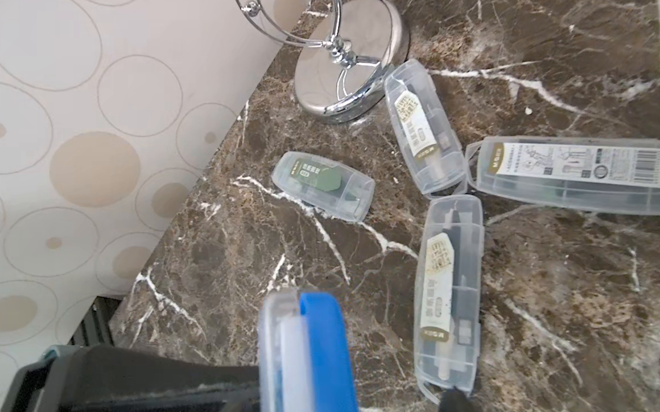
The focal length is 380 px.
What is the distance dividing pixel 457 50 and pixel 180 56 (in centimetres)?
36.8

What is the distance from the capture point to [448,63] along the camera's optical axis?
35.5 centimetres

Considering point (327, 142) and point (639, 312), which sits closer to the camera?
point (639, 312)

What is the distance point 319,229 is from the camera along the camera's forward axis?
15.21 inches

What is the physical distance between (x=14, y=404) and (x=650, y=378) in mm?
295

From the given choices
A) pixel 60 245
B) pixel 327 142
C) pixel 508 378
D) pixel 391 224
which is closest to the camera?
pixel 508 378

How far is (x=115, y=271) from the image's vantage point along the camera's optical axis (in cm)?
60.7

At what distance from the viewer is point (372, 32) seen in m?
0.401

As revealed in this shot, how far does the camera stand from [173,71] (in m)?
0.525

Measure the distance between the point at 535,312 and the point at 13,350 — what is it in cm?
68.5

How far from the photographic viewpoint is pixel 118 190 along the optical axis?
55.3cm

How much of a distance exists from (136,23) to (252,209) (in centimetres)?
26.2

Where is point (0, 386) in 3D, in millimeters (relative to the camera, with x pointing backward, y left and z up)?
(-585, 481, -245)

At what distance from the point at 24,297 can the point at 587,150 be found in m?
0.680

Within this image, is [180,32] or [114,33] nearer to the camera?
[114,33]

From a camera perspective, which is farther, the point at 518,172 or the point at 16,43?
the point at 16,43

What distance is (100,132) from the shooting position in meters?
0.508

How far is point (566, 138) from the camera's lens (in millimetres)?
271

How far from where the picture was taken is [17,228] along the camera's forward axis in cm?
50.3

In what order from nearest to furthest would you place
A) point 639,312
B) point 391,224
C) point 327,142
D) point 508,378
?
point 639,312 → point 508,378 → point 391,224 → point 327,142

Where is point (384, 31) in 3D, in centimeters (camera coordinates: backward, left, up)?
(-39.0, -5.8, 17.0)

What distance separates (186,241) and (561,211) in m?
0.437

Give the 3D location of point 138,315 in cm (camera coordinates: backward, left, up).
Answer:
(-52.9, 25.7, -13.6)
